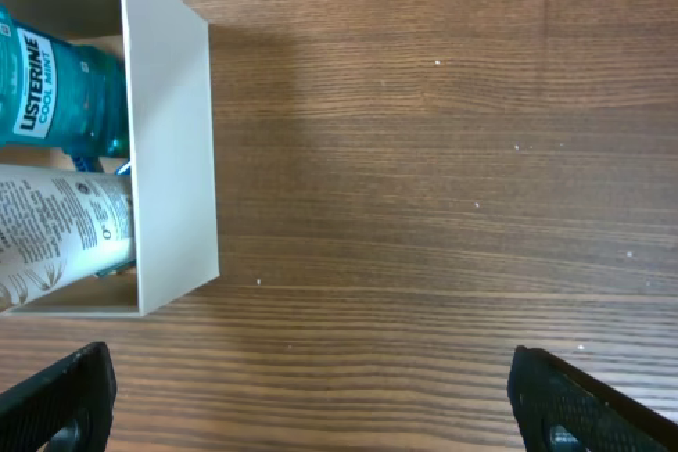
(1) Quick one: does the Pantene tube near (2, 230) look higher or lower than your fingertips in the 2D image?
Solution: Higher.
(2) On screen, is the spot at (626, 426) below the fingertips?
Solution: Yes.
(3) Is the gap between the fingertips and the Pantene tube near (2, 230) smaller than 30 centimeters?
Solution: Yes.
